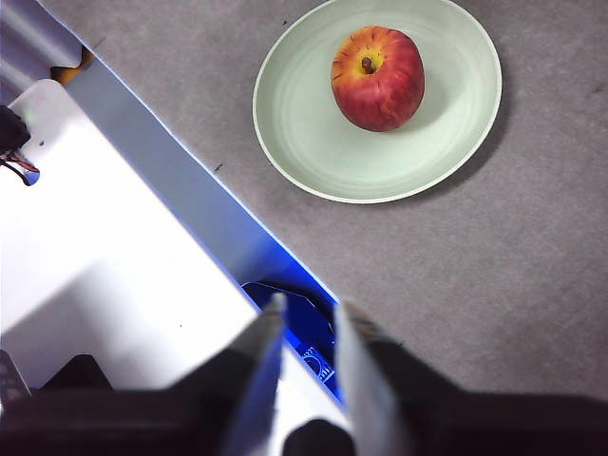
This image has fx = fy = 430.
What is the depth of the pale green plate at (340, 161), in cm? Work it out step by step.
Actual span: about 19.9 cm
Edge pixels: (253, 101), (499, 101)
Span in pixels = 499 - 253 = 246 px
Depth = focal length * actual span / span in pixels = 430 * 19.9 / 246 = 34.8 cm
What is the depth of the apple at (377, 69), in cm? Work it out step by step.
Actual span: about 7.5 cm
Edge pixels: (377, 26), (377, 131)
Span in pixels = 131 - 26 = 105 px
Depth = focal length * actual span / span in pixels = 430 * 7.5 / 105 = 30.7 cm
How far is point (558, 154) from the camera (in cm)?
32.3
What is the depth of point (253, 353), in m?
0.09
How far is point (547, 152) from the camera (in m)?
0.33
